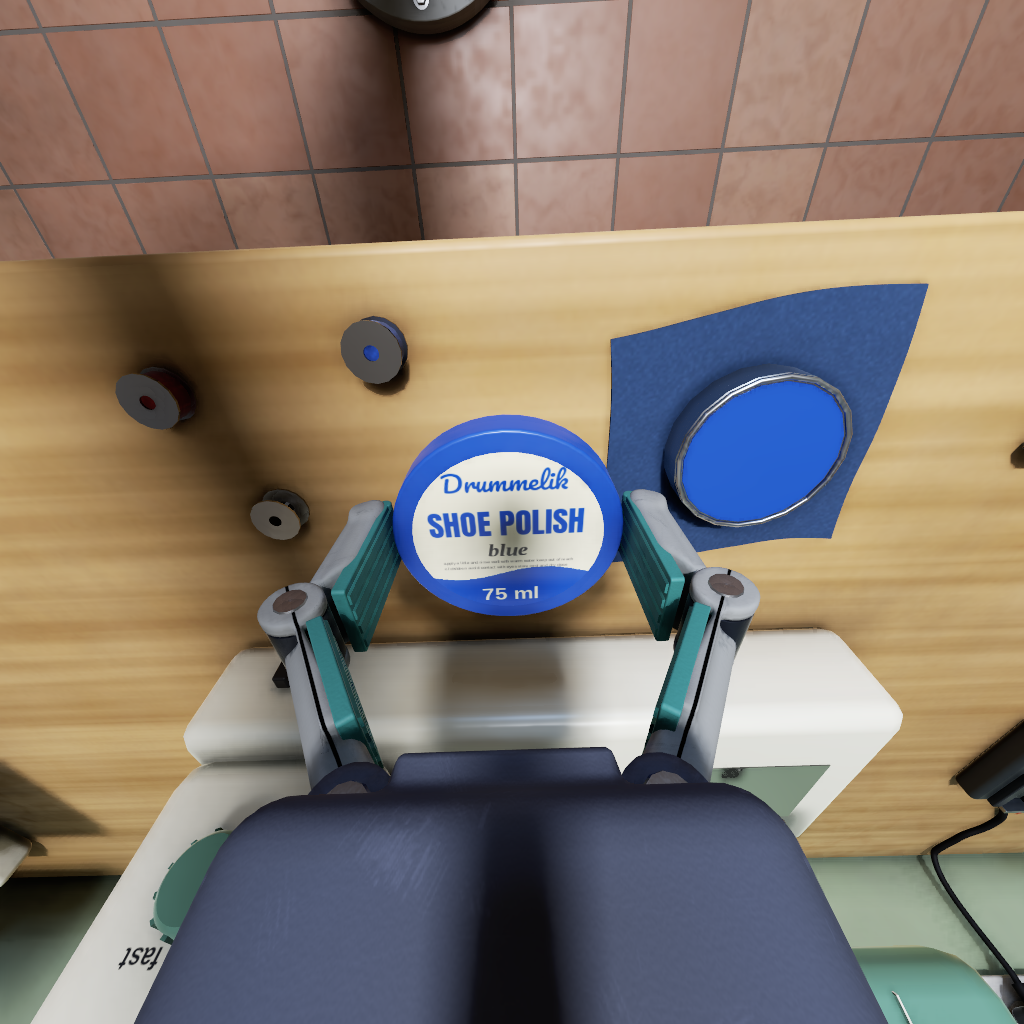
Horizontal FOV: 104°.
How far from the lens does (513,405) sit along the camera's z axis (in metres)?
0.175

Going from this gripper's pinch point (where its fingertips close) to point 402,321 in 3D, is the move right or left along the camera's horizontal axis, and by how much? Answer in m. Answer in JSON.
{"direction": "left", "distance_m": 0.042}

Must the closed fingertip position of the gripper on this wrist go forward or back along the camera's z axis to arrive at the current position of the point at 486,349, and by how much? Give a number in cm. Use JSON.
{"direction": "forward", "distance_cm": 2.6}

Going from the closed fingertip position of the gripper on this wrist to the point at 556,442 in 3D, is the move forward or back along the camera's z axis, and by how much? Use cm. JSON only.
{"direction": "back", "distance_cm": 2.1}

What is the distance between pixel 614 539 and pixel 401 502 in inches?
2.81

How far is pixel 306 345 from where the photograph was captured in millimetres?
161

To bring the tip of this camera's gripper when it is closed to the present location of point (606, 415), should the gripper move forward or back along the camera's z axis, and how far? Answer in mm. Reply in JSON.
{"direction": "forward", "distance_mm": 42}

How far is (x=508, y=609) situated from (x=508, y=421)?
0.240 feet

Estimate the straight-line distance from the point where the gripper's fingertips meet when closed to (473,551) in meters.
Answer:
0.013

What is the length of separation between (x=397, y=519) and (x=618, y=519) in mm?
72

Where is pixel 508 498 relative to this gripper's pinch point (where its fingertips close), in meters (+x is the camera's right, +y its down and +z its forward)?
(0.000, -0.012, -0.012)

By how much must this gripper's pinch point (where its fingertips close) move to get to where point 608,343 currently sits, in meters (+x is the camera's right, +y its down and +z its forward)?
(0.041, -0.077, 0.025)

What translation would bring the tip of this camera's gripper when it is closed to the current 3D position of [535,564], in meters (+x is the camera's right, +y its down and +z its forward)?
(0.010, 0.011, 0.004)

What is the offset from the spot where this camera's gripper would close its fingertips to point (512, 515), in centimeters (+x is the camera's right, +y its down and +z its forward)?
(0.1, -0.7, -0.8)

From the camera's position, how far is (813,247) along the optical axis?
0.144 metres

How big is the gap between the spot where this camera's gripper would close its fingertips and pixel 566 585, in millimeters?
30

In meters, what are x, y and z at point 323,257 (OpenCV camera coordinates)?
(-0.069, -0.093, 0.144)

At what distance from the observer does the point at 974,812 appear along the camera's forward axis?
42.4 cm

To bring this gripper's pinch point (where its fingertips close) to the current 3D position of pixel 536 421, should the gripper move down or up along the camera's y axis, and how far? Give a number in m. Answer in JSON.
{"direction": "up", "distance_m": 0.036}

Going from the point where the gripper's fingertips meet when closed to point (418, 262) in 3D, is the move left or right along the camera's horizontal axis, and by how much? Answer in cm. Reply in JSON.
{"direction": "left", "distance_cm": 3.3}
